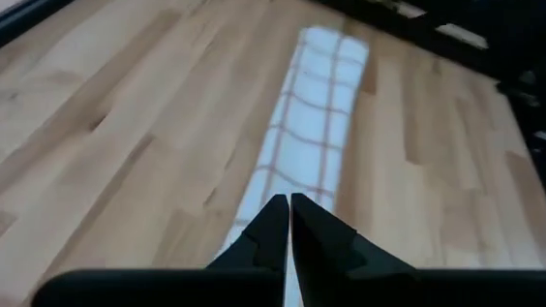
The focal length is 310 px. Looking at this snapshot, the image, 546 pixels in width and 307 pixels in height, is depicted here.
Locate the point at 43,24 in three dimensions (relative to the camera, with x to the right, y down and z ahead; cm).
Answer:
(-28.9, -16.2, 38.2)

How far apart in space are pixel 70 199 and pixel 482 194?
19.53 inches

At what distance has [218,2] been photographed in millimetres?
534

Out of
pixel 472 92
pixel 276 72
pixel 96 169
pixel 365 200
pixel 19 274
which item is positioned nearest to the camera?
pixel 19 274

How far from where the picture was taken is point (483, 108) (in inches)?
22.81

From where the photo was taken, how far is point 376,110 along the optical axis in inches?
18.82

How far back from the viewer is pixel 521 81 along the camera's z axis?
0.66 metres

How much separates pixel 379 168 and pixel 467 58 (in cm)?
43.4

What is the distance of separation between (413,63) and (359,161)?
31.8cm

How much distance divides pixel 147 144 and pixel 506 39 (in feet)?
2.60

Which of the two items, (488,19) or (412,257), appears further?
(488,19)

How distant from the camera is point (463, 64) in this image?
0.67 m

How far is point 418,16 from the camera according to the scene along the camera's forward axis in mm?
693

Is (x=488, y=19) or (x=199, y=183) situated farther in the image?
(x=488, y=19)

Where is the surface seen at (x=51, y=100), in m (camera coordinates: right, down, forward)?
(-0.233, -0.056, 0.320)

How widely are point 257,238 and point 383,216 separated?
32.1 centimetres

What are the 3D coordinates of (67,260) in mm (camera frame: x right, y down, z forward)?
(-163, 85, 239)

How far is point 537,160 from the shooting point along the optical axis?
20.89 inches

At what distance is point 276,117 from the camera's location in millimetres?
393

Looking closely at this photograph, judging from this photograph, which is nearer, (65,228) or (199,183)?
(65,228)

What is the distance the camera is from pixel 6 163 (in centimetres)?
26.9

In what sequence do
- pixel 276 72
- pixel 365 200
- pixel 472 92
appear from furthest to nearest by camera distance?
pixel 472 92 > pixel 276 72 > pixel 365 200

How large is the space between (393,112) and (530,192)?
0.755 ft
